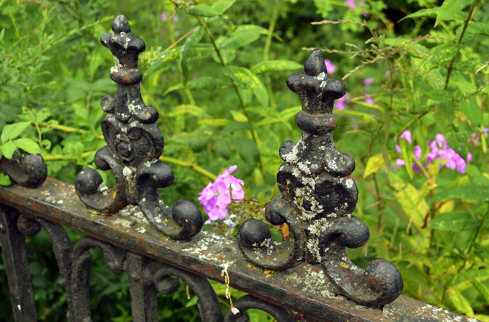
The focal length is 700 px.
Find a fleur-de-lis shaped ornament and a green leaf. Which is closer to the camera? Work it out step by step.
Fleur-de-lis shaped ornament: at (319, 201), depth ≈ 52.4 cm
Green leaf: at (190, 52), depth ≈ 71.1 cm
Compare the depths: 52.4 < 71.1
Answer: fleur-de-lis shaped ornament
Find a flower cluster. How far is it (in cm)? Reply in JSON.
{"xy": [436, 153], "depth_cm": 82.5}
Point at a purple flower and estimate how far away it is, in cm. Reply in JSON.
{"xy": [220, 194], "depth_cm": 63.6}
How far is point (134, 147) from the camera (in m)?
0.589
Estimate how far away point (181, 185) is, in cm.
89.6
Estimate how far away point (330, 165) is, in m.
0.511
